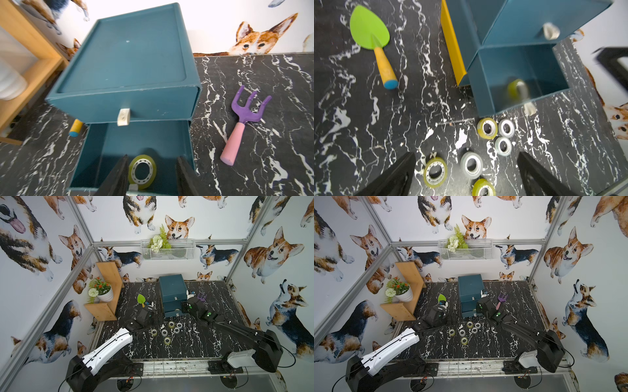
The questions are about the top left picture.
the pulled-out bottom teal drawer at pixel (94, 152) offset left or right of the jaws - left by 11.9 cm
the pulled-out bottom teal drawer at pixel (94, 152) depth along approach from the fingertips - 9.3 cm
